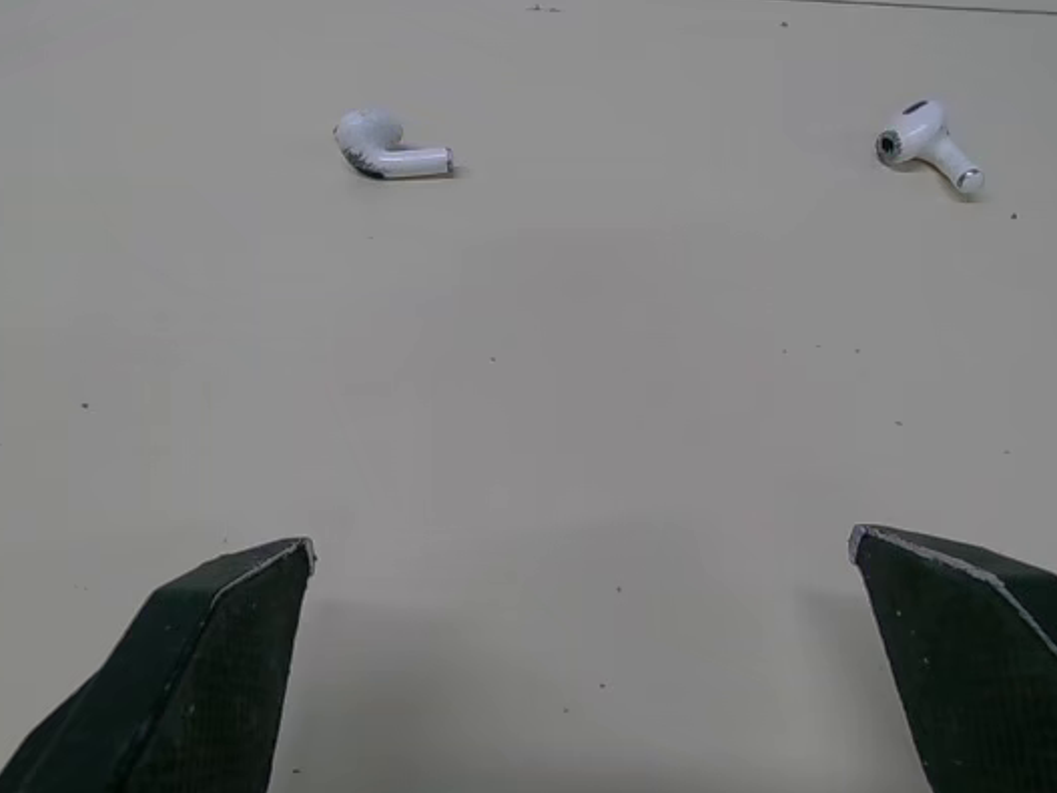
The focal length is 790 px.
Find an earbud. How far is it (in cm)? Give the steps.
Pixel: (368, 135)
Endpoints: (339, 122), (430, 175)
Size in the image = sqrt((430 - 339)**2 + (175 - 122)**2) = 105 px
True size ~ 2.4 cm
Distance = focal length * true size / size in the image = 790 * 2.4 / 105 = 18.1 cm
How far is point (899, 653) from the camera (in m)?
0.091
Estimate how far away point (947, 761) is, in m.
0.080
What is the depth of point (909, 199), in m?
0.181
